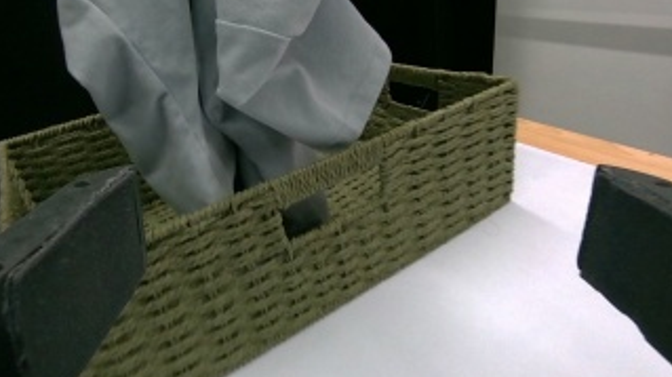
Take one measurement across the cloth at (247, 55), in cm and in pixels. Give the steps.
Real span ≈ 19.3 cm
Opposite edges: (66, 55), (388, 55)
Apparent span = 388 − 66 = 322 px
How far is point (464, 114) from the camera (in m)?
0.350
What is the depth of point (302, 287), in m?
0.310
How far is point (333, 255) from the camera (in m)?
0.317
